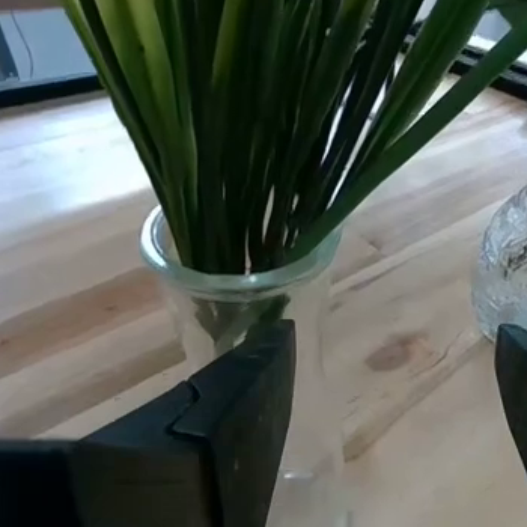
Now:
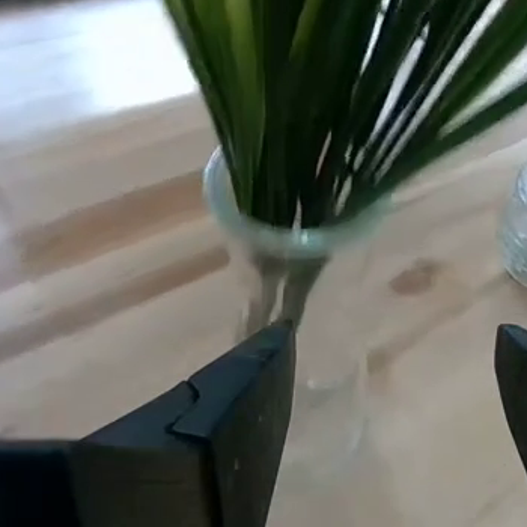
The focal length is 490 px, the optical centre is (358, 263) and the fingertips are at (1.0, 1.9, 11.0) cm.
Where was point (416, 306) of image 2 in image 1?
[394, 382]
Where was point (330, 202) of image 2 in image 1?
[280, 251]
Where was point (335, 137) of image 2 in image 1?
[277, 191]
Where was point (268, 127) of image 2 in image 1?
[201, 163]
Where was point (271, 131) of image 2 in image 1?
[205, 171]
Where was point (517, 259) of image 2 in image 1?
[493, 322]
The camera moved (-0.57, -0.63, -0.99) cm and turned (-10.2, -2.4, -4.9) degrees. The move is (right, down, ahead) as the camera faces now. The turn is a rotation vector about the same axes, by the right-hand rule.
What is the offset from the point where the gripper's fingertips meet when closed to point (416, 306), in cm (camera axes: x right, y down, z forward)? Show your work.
Match in image 1: (394, 382)
Lens distortion: small, but the point shifts too little to triangulate reliably
Estimated depth: about 27.5 cm
Right of the camera = (x - centre x) * depth / focal length = (416 - 358) * 27.5 / 490 = 3.3 cm
Down from the camera = (y - centre y) * depth / focal length = (306 - 263) * 27.5 / 490 = 2.4 cm
From the fingertips = (right, down, depth) - fingertips = (3.3, 2.4, 27.5) - (1.0, 1.9, 11.0) = (2.3, 0.5, 16.5) cm
Between the fingers? no
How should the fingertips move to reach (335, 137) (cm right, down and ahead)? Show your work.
Match in image 1: (277, 191)
Lens distortion: small
With the camera's turn undone = (277, 191) rotated by (10.2, 2.4, 4.9) degrees = (305, 93)
Parallax in y = 93 - 137 = -44 px
Pixels from centre = 93 - 263 = -170 px
Depth = (focal length * move down - pixels from centre * move ahead) / parallax = (490 * (-0.63) - (-170) * (-0.99)) / (-44) = (-308.7 - 168.3) / (-44) = -477 / (-44) = 10.8 cm
Right of the camera = (x - centre x) * depth / focal length = (335 - 358) * 10.8 / 490 = -0.5 cm
Down from the camera = (y - centre y) * depth / focal length = (137 - 263) * 10.8 / 490 = -2.8 cm
From the fingertips = (right, down, depth) - fingertips = (-0.5, -2.8, 10.8) - (1.0, 1.9, 11.0) = (-1.5, -4.7, -0.2) cm
Between the fingers? no
